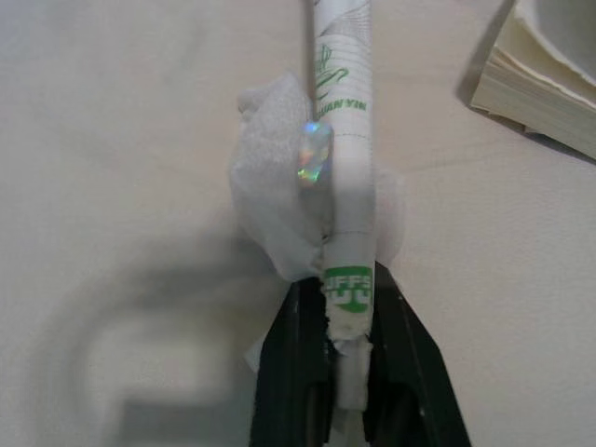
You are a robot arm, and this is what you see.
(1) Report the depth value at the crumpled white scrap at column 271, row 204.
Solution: around 0.088 metres
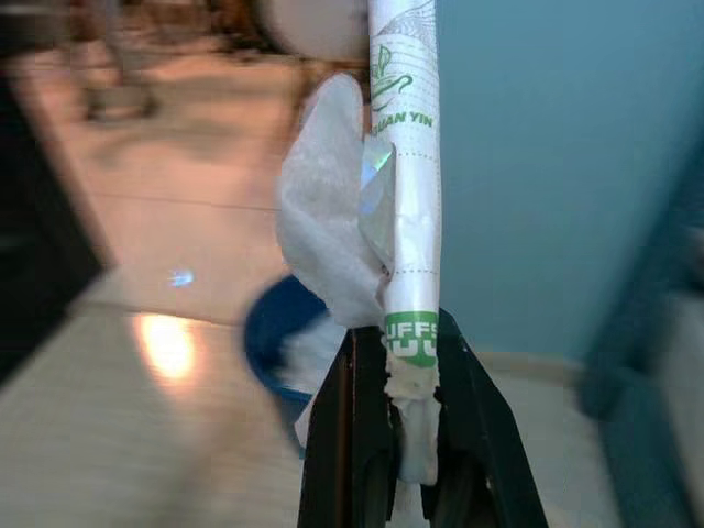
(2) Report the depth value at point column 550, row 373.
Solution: around 0.952 metres
